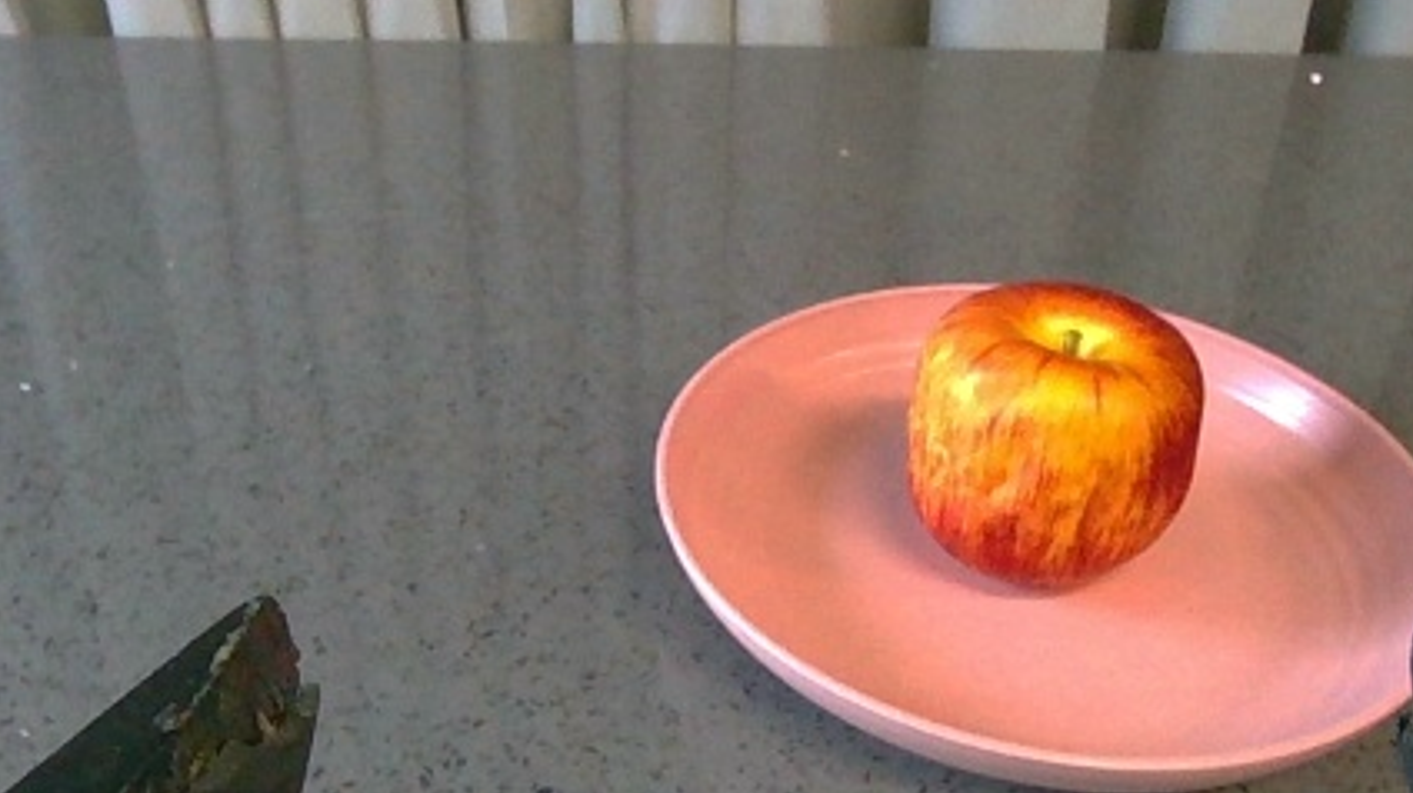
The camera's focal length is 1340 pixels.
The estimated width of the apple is 0.065 meters.
